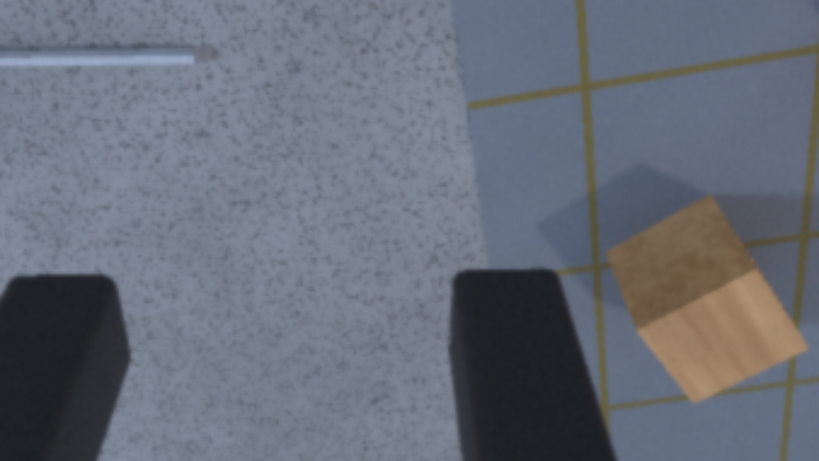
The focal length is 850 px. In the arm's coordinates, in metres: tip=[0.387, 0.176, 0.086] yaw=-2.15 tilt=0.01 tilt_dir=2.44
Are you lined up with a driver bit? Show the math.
Driver bit: pixel (39, 59)
Spot straight below the gripper: (324, 1)
Error right in the image ≈ -0.065 m
Error up in the image ≈ -0.012 m
Image right, in the arm's axes = (cos(yaw), sin(yaw)) = (cos(-2.15), sin(-2.15)) = (-0.547, -0.837)
Image up, in the arm's axes = (-sin(yaw), cos(yaw)) = (0.837, -0.547)
Move = error right · image right + error up · image up = -0.065 · (-0.547, -0.837) + (-0.012) · (0.837, -0.547) = (0.026, 0.061) m
New position = tip + move = (0.387, 0.176) + (0.026, 0.061) = (0.413, 0.237) m
Distance to move = √(0.026² + 0.061²) = 0.066 m
Lined up (within 0.02 m)? 0.066 ≥ 0.02, so no
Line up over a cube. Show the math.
Cube: pixel (703, 302)
Spot straight below the gripper: (324, 1)
Error right in the image ≈ 0.087 m
Error up in the image ≈ -0.062 m
Image right, in the arm's axes = (cos(yaw), sin(yaw)) = (cos(-2.15), sin(-2.15)) = (-0.547, -0.837)
Image up, in the arm's axes = (-sin(yaw), cos(yaw)) = (0.837, -0.547)
Move = error right · image right + error up · image up = 0.087 · (-0.547, -0.837) + (-0.062) · (0.837, -0.547) = (-0.099, -0.039) m
New position = tip + move = (0.387, 0.176) + (-0.099, -0.039) = (0.288, 0.137) m
Distance to move = √((-0.099)² + (-0.039)²) = 0.106 m
Already lined up (within 0.02 m)? 0.106 ≥ 0.02, so no
